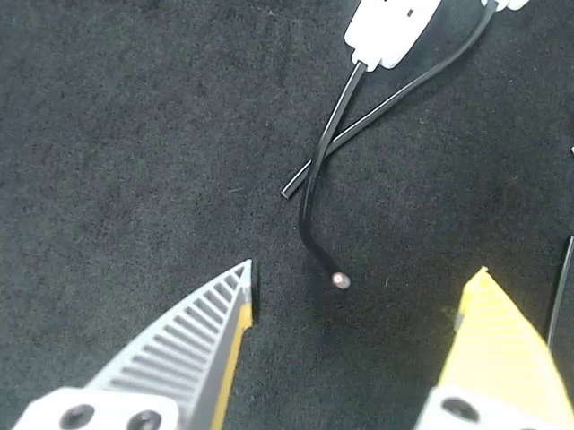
Of pixel (412, 359) and pixel (139, 386), which lies nearer to the camera?
Pixel (139, 386).
Say how far pixel (147, 283) is from pixel (139, 386).
Approx. 0.096 m.
Would you say pixel (114, 222) sits under 0.3 m away from the camera? (Y/N)
Y.
Checking: how far is pixel (393, 101) from my camera right now?
Approx. 0.186 m.
Depth estimate for pixel (147, 283), please.
Approx. 0.173 m.
